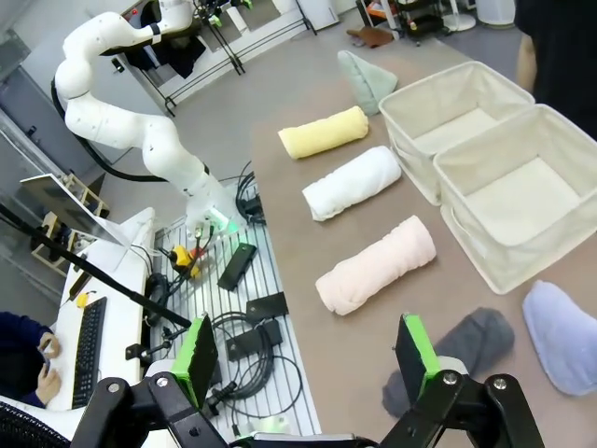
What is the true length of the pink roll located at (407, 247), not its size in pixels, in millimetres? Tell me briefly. The estimate for the length of the pink roll located at (407, 247) is 212 mm.
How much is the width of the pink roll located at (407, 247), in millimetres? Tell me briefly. The physical width of the pink roll located at (407, 247) comes out to 70 mm.
